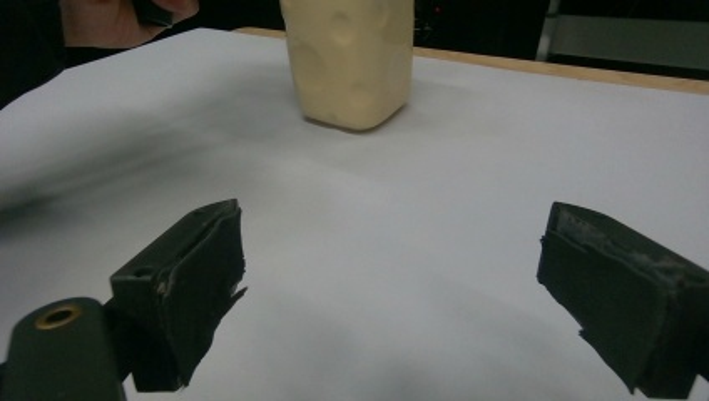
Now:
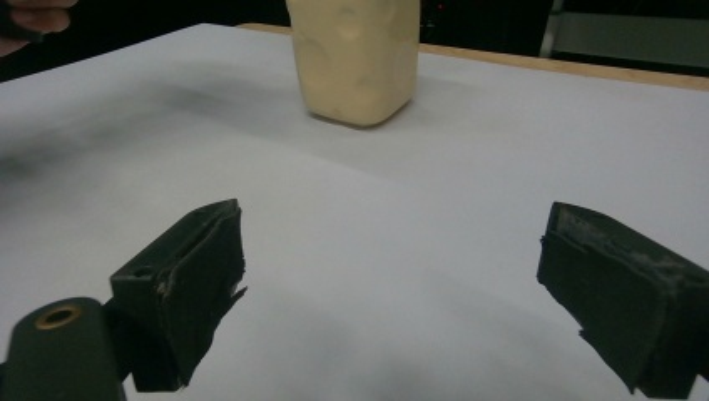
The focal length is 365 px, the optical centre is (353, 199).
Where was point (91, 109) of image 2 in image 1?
[87, 114]
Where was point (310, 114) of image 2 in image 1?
[305, 118]
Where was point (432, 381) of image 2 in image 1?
[426, 386]
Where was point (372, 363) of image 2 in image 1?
[366, 368]
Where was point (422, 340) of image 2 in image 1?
[416, 344]
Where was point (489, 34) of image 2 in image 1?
[485, 37]
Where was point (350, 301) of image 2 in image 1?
[344, 306]
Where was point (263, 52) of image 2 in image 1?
[259, 57]
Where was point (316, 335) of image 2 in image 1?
[311, 340]
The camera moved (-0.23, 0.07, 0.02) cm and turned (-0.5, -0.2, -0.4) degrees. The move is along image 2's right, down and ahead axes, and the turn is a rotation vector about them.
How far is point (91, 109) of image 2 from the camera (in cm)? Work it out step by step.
Same point in image 1: (87, 114)
Lens distortion: small
With the camera's turn undone = (87, 114) rotated by (0.5, 0.2, 0.4) degrees = (89, 109)
Shift in x = 89 - 91 = -2 px, too small to triangulate
Depth ≈ 37.1 cm
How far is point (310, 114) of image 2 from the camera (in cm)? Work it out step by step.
Same point in image 1: (305, 118)
Lens distortion: small
With the camera's turn undone = (305, 118) rotated by (0.5, 0.2, 0.4) degrees = (307, 114)
Shift in x = 307 - 310 = -3 px, too small to triangulate
Depth ≈ 32.9 cm
